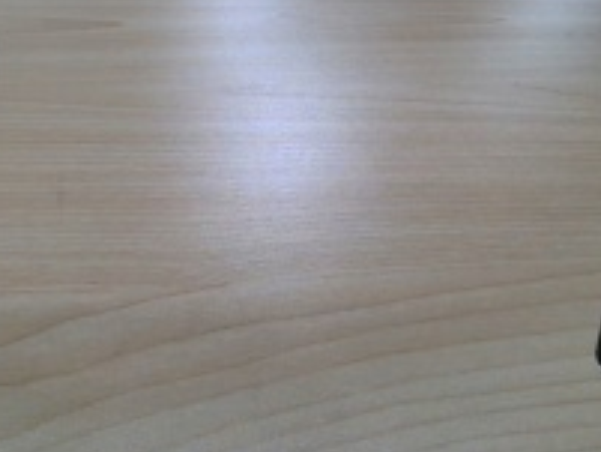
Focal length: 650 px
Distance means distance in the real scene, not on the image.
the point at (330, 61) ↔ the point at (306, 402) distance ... 157 mm
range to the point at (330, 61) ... 260 mm
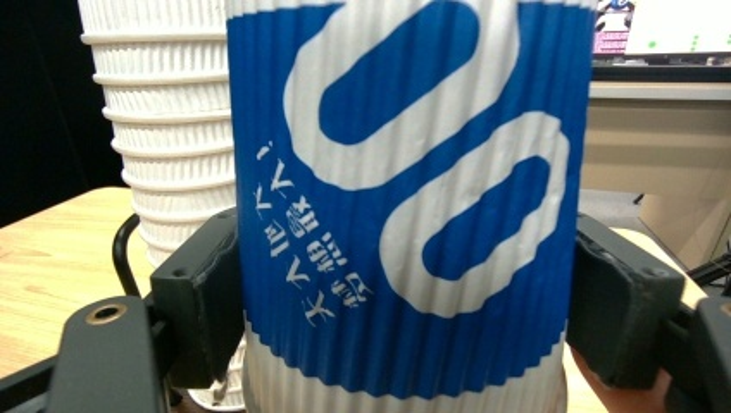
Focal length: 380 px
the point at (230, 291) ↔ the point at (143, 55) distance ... 121 mm
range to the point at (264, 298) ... 62 mm
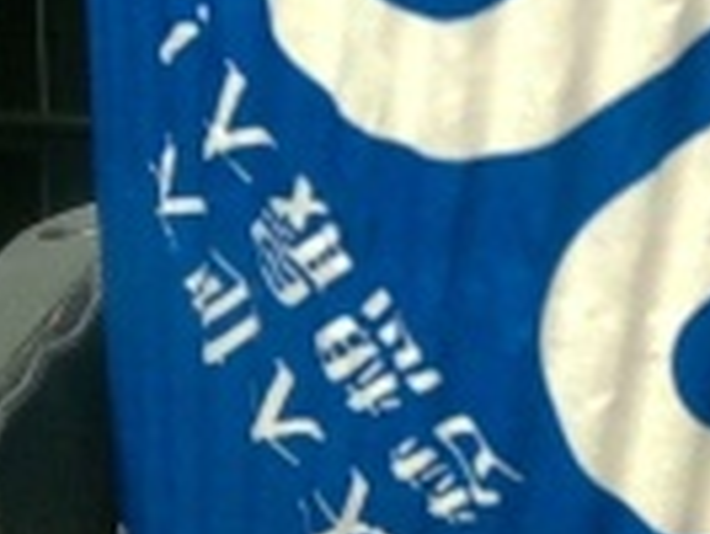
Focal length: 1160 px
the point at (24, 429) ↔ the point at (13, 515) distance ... 5 mm
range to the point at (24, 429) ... 72 mm
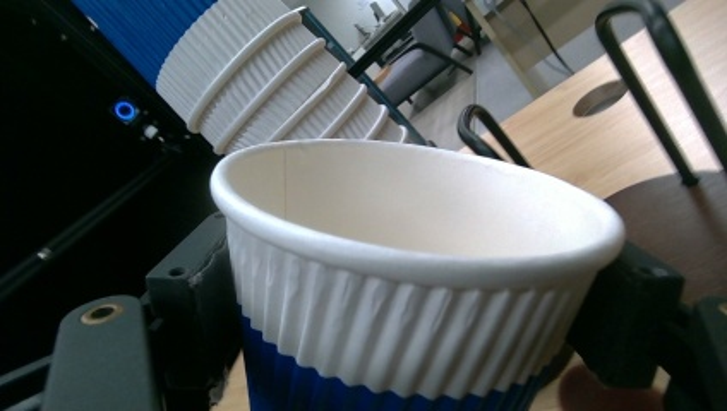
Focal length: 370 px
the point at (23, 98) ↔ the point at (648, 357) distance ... 1555 mm
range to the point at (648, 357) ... 66 mm
